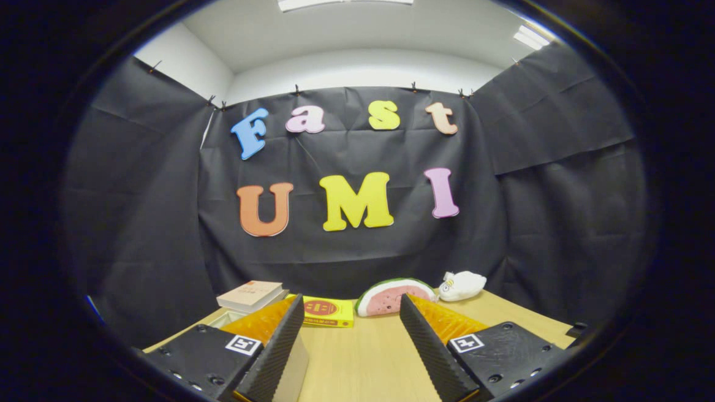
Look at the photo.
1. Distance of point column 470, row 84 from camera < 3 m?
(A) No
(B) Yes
(B)
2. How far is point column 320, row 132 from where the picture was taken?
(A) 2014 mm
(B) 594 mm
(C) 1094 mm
(C)
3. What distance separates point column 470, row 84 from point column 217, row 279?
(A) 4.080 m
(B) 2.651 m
(B)
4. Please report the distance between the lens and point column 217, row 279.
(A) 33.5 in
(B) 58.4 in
(A)
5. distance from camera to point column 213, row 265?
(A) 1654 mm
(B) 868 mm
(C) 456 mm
(B)
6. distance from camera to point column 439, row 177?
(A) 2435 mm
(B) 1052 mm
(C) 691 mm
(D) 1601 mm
(B)
